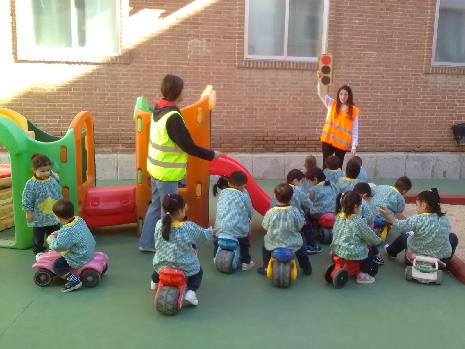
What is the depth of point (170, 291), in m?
3.72
